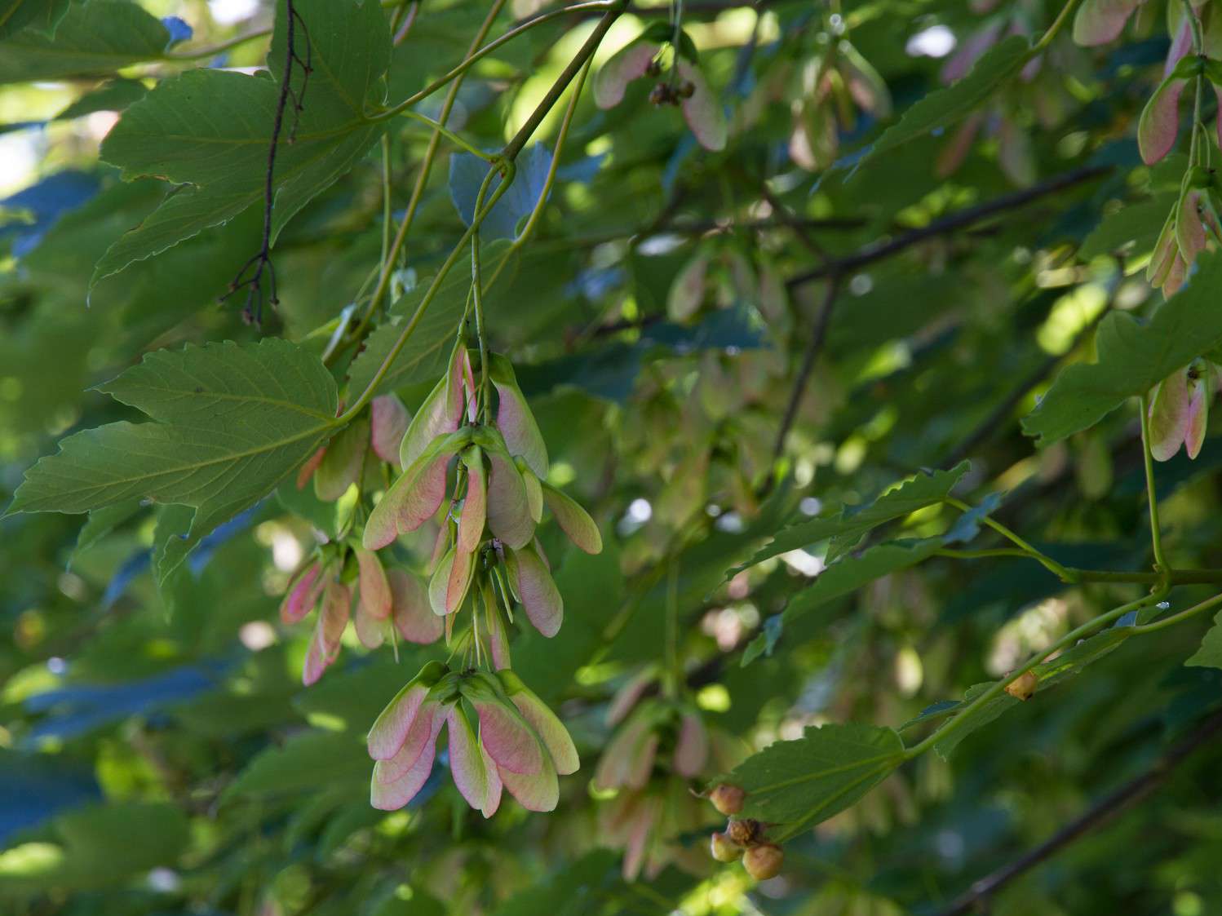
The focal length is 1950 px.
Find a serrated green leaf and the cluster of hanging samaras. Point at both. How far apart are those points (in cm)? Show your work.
Serrated green leaf: pixel (196, 434), depth ≈ 47.9 cm
Cluster of hanging samaras: pixel (455, 588), depth ≈ 44.1 cm
Difference in the image plane ≈ 7.8 cm
Depth difference = 47.9 − 44.1 = 3.8 cm
Total distance = √(difference in the image plane² + depth difference²) = √(7.8² + 3.8²) = 8.7 cm
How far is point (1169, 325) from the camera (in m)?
0.438
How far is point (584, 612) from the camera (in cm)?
69.5
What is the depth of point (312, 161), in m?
0.516
